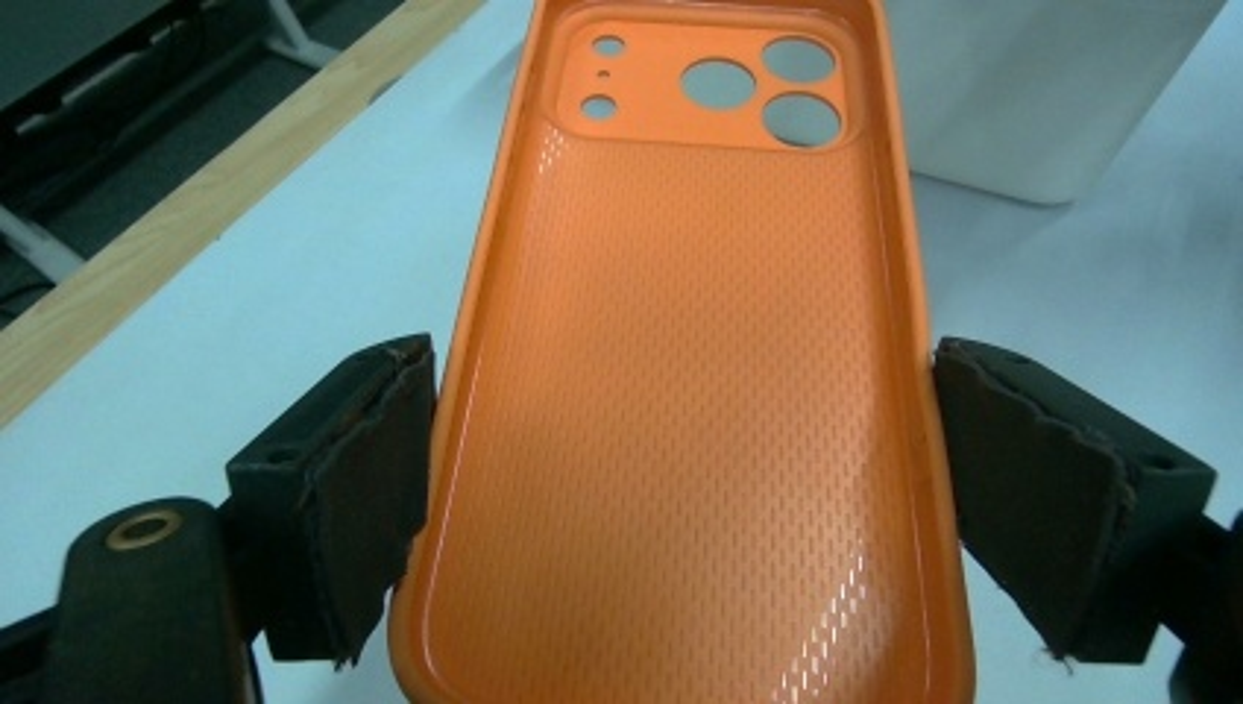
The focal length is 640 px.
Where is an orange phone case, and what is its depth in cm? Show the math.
Position in the image: (690, 365)
Edge pixels: (452, 351), (927, 351)
Span in pixels = 927 - 452 = 475 px
True span ≈ 6.9 cm
Depth = focal length · true span / span in pixels = 640 · 6.9 / 475 = 9.3 cm
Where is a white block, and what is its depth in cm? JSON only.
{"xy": [1059, 89], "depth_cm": 22.3}
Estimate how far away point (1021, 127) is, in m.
0.242
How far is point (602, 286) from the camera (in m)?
0.103
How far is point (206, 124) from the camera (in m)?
1.536
